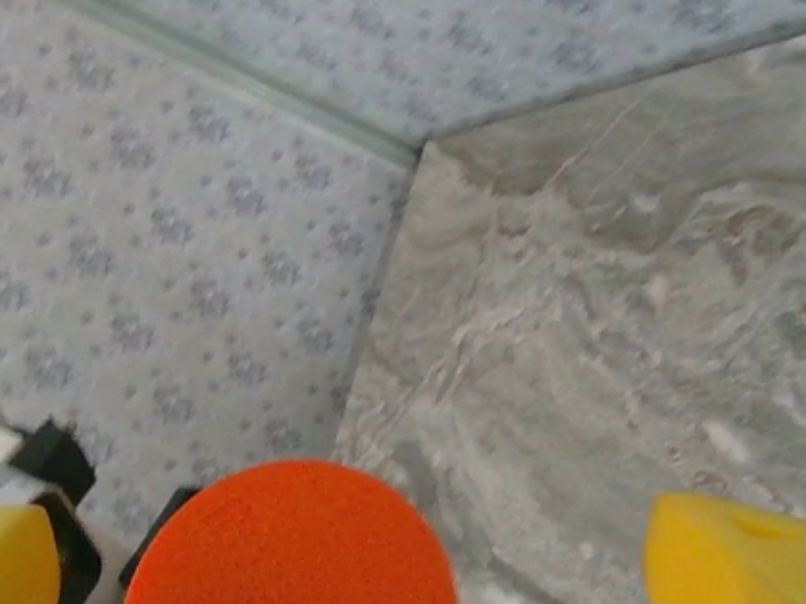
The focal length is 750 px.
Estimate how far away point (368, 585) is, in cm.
10.7
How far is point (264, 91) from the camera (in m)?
0.822
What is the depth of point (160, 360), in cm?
77.5
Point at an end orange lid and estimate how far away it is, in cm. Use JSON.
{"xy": [293, 591], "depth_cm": 10.7}
